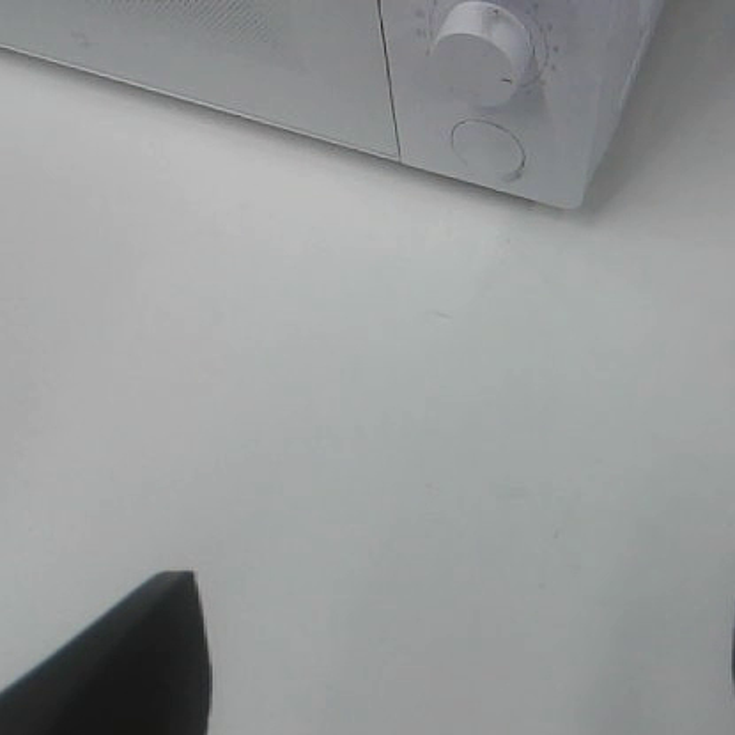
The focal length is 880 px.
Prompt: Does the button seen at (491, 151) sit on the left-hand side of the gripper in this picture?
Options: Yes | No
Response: No

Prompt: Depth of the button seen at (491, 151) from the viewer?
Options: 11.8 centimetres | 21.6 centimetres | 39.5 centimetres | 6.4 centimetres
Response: 39.5 centimetres

